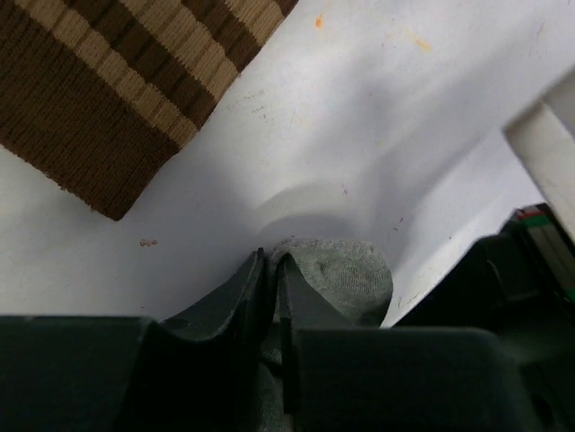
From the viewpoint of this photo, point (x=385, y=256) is 212 millimetres away.
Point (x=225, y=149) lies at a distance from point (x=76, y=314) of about 75 millimetres.
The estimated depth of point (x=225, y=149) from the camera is 131 millimetres.
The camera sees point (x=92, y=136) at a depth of 95 millimetres.
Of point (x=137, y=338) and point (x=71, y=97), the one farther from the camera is point (x=71, y=97).
